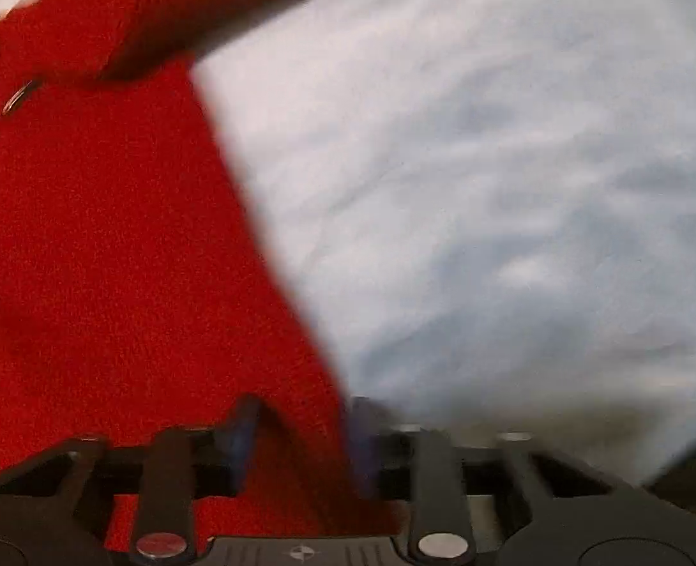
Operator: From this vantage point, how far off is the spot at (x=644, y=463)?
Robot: Approx. 0.129 metres
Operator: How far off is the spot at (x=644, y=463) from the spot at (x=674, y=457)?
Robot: Approx. 0.012 metres
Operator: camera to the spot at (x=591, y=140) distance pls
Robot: Approx. 0.160 metres
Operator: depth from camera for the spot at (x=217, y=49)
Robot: Approx. 0.240 metres
